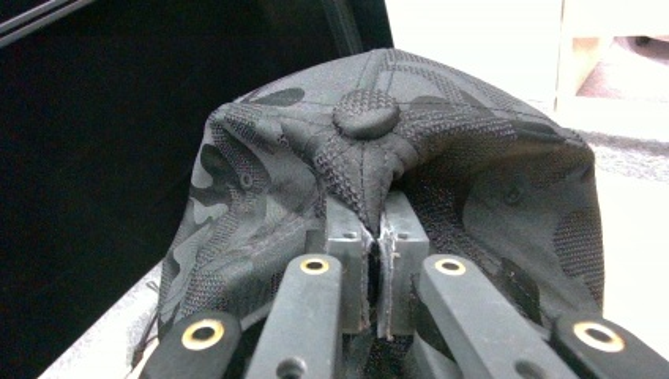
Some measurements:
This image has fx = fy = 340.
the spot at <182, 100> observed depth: 1.29 meters.
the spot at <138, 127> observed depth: 1.22 meters.
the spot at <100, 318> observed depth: 1.43 meters.
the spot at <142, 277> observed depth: 1.46 meters.
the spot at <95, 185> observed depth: 1.19 meters.
